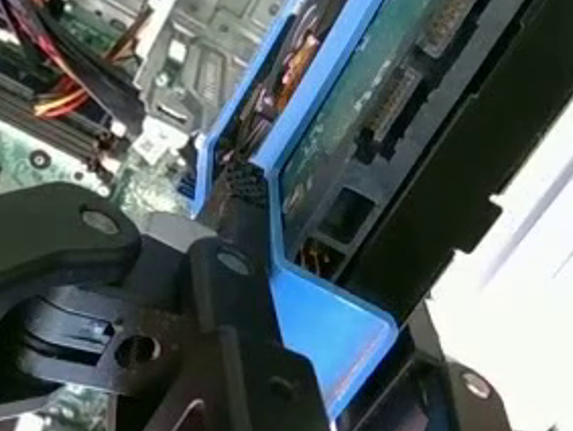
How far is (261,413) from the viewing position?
8.2 centimetres

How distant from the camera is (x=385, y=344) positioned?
0.440ft

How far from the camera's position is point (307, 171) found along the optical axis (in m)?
0.144

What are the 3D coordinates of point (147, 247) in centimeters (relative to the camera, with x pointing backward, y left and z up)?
(-11.7, 2.0, -0.5)

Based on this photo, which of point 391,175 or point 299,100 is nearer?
point 391,175

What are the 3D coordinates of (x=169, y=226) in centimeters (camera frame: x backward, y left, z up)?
(-12.7, 1.8, -0.2)

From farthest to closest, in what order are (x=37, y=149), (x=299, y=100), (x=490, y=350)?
(x=490, y=350)
(x=37, y=149)
(x=299, y=100)

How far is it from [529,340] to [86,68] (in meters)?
0.337

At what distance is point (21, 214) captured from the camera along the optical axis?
0.101 m

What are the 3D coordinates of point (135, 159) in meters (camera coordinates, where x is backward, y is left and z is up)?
(-0.453, 0.084, 0.031)

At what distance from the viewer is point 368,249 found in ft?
0.442

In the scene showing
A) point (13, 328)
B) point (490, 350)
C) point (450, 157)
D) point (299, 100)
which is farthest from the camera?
point (490, 350)

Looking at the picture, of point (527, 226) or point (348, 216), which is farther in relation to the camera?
point (527, 226)

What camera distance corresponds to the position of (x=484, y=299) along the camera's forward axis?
51.9 cm

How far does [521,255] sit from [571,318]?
6.1 cm

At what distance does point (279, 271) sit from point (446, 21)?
45 mm

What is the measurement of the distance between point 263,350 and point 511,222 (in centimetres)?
43.0

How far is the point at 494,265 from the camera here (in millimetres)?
511

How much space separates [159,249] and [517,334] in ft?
1.483

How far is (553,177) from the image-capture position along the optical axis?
0.491 m

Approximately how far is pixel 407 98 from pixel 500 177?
0.019 meters

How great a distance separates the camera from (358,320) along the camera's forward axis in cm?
13.0
